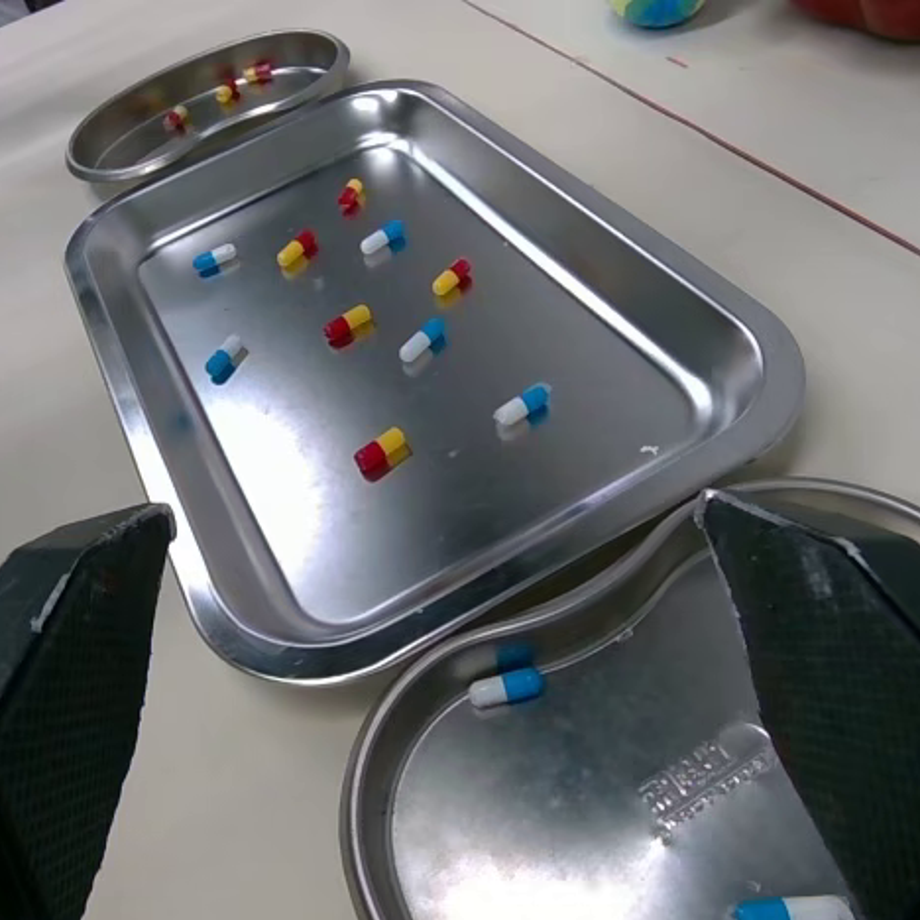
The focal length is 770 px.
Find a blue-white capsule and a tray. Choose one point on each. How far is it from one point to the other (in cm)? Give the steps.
Blue-white capsule: pixel (516, 687), depth: about 20.8 cm
Tray: pixel (319, 571), depth: about 25.6 cm
Gap across the image: about 6.2 cm
Depth gap = 25.6 - 20.8 = 4.8 cm
Distance = sqrt(gap across the image^2 + depth gap^2) = sqrt(6.2^2 + 4.8^2) = 7.8 cm
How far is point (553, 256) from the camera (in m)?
0.323
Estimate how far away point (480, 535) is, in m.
0.251
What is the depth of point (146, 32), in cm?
60.1
